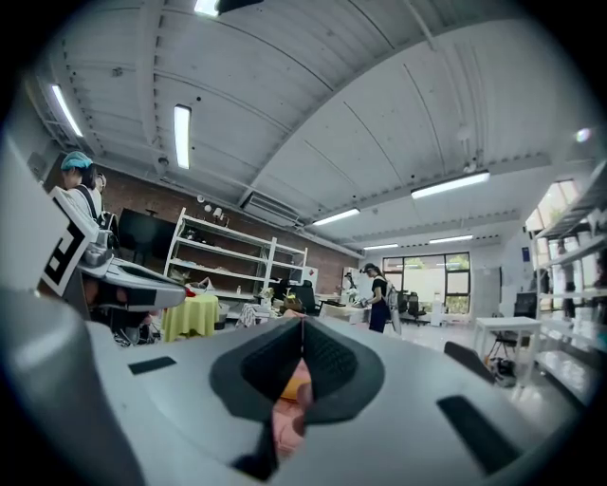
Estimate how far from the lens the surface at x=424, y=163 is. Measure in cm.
160.9 centimeters
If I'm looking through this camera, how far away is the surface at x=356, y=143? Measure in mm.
1650 millimeters
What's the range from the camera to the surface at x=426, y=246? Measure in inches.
167.8 inches
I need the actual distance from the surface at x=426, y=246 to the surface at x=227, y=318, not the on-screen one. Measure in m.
6.321 meters
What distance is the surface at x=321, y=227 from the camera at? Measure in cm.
471.5 centimeters
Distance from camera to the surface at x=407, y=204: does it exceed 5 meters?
no
